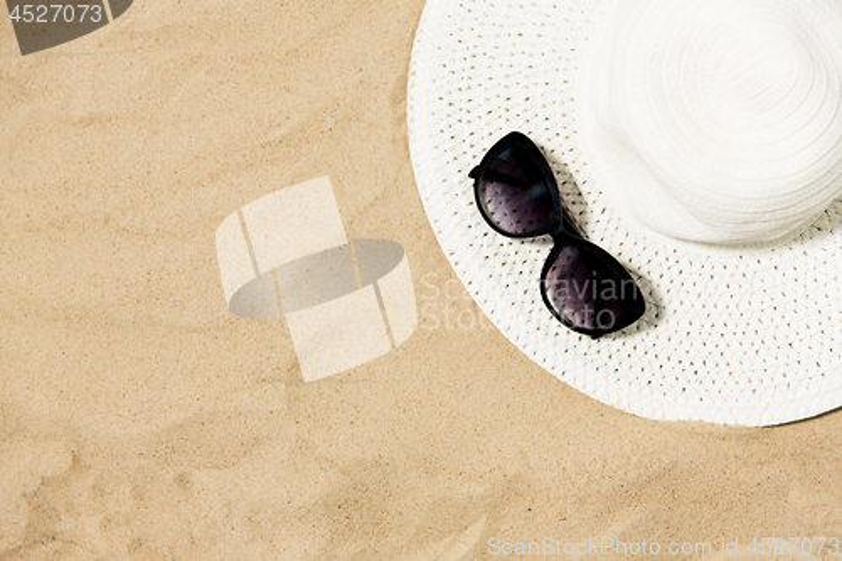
what is distance of the black sunglasses seen at (571,255) to the camera
A. 443 mm
B. 204 mm

A. 443 mm

I'm curious how wide the sunglasses lens seen at (591,290) is.
A. 125 mm
B. 63 mm

B. 63 mm

Give me the range from the camera to the sunglasses lens seen at (591,290).
A. 445 mm
B. 681 mm

A. 445 mm

The sunglasses frame seen at (558,235) is how far from the camera?
A. 839 mm
B. 3040 mm
C. 1597 mm
D. 440 mm

D. 440 mm

Longest visible extent of the black sunglasses seen at (571,255)?
A. 133 mm
B. 72 mm

A. 133 mm

